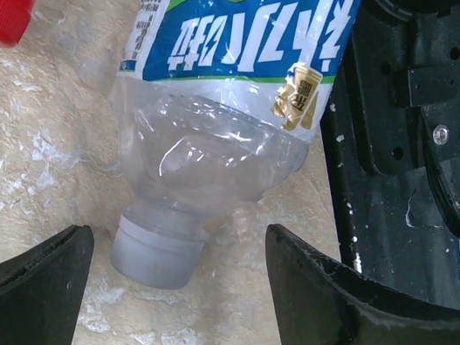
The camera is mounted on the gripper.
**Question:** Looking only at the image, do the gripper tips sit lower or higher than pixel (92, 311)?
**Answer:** higher

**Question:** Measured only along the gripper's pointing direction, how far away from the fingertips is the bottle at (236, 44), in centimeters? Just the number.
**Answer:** 1.0

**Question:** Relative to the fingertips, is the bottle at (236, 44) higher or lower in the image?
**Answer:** higher

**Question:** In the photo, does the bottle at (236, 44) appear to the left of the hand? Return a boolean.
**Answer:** false

